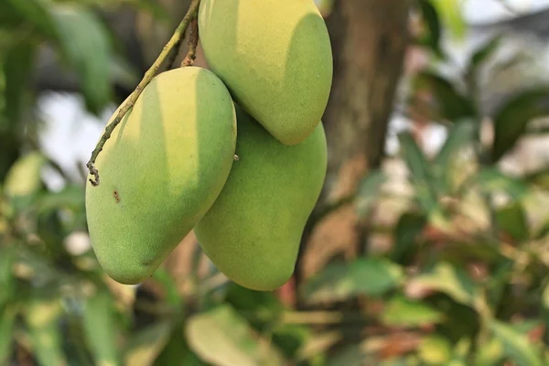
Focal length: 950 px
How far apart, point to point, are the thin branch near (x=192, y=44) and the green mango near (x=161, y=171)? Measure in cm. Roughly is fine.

It comes to 9 cm.

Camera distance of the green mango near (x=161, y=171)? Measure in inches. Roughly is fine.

Roughly 20 in from the viewpoint.

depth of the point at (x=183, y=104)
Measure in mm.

Maybe 511 mm.

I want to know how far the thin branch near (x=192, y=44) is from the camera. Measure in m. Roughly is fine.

0.55 m, roughly.

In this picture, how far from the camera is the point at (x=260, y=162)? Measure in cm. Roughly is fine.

It's roughly 55 cm from the lens.

